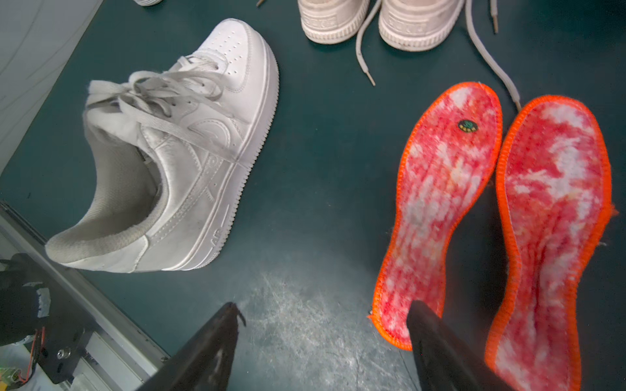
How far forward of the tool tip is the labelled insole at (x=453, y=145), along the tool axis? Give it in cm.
approx. 14.6 centimeters

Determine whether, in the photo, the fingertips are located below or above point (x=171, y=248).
below

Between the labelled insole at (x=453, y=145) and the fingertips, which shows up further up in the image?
the labelled insole at (x=453, y=145)

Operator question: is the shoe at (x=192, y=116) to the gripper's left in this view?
yes

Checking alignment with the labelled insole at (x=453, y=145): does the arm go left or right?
right

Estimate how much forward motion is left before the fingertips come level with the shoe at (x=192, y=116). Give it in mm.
approx. 147 millimeters

